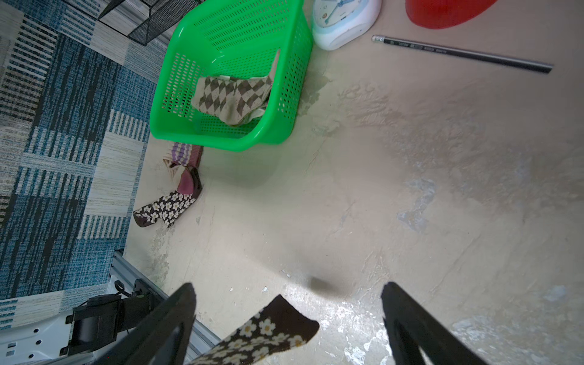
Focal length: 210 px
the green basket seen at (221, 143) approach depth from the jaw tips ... 232 mm
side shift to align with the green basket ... Left: 102 mm
